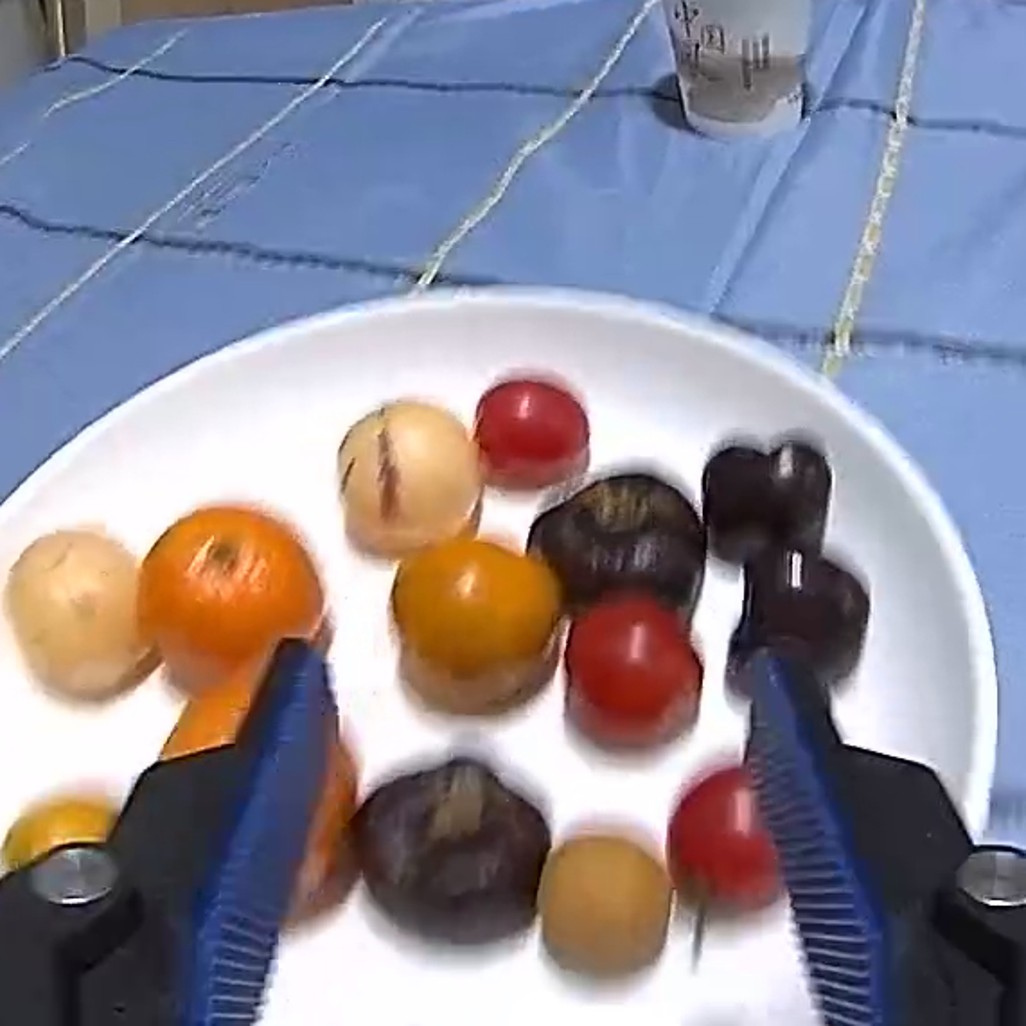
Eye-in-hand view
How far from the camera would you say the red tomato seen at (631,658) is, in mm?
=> 229 mm
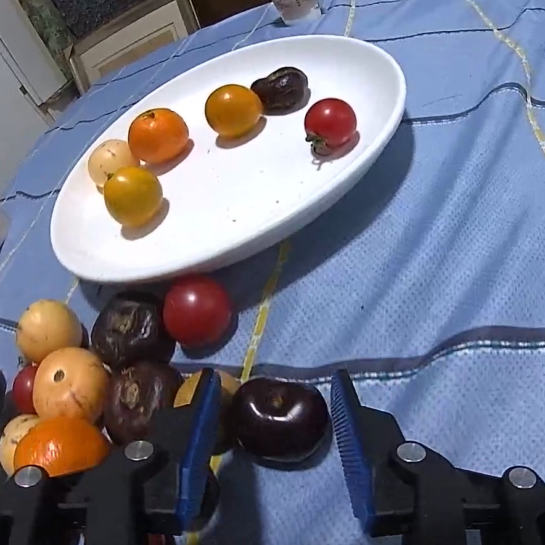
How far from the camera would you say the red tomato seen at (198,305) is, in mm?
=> 158 mm
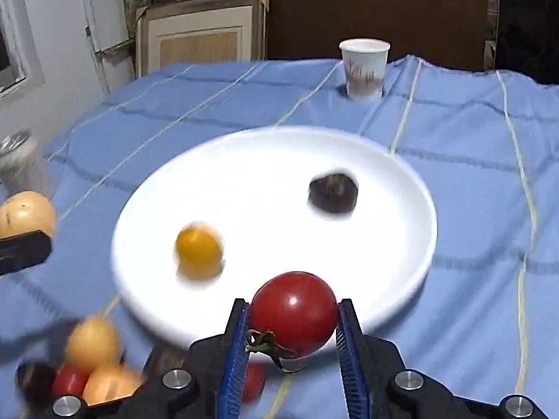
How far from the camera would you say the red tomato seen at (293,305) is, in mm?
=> 109 mm
